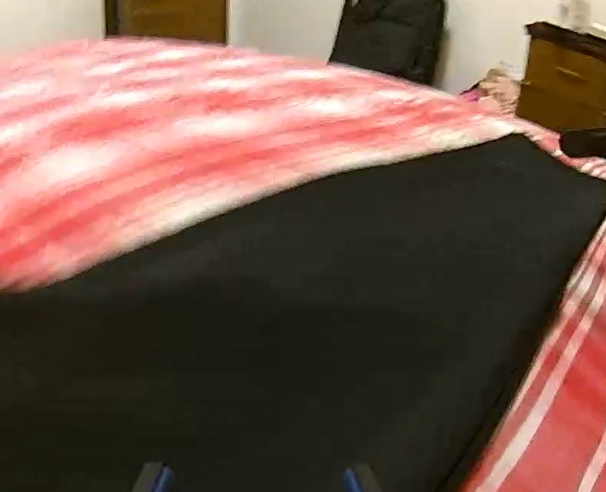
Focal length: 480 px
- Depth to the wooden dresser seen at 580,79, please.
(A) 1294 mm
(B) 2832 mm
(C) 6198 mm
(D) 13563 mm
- A
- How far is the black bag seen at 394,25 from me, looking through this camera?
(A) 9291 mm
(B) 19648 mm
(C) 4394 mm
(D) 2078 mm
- D
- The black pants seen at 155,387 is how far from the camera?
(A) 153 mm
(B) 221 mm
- A
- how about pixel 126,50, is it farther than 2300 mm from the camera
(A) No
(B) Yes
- A
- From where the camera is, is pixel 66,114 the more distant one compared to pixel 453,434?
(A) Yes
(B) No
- A
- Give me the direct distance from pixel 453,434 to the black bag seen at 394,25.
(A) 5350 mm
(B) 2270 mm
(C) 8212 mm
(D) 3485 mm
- B
